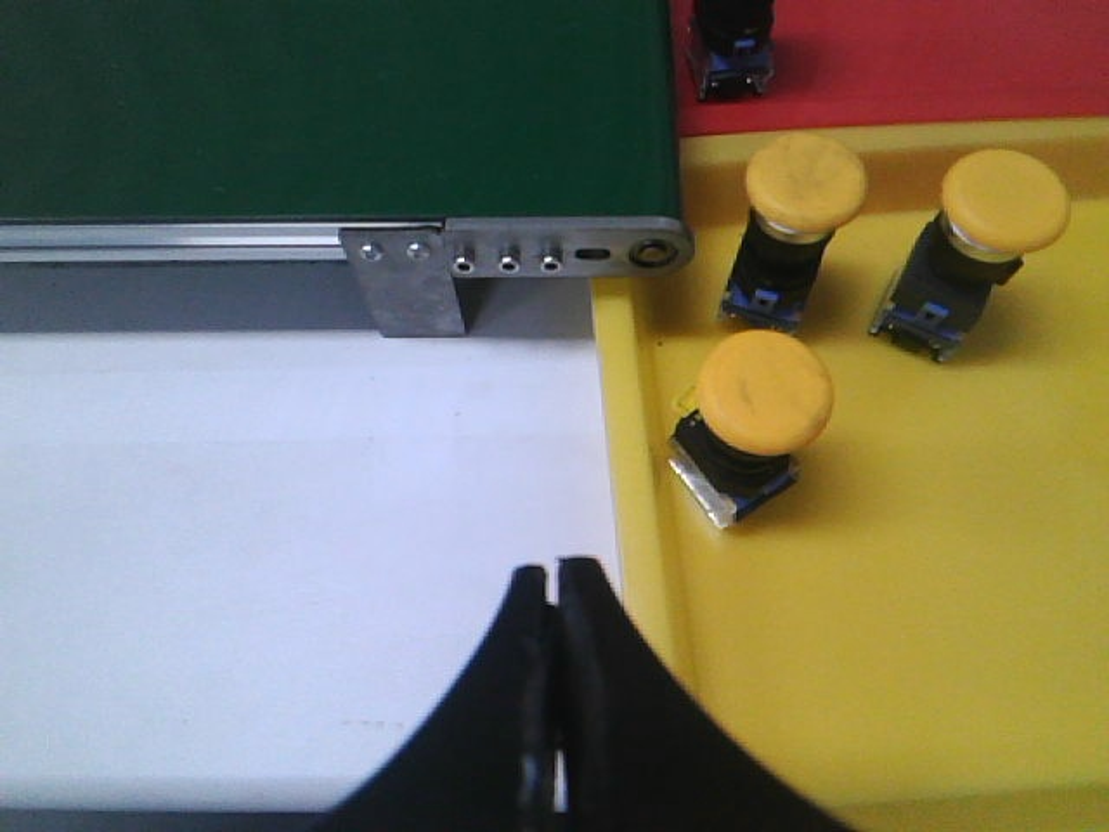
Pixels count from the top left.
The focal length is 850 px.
> The yellow-capped button at pixel <765, 385>: how wide (millimetres)? Number only.
37
> So how far is the yellow-capped button at pixel <765, 385> from the yellow tray at pixel <894, 631> (millimetres)? Number only.
106
> Which has the lower depth value, the yellow-capped button at pixel <765, 385> or the yellow tray?
yellow-capped button
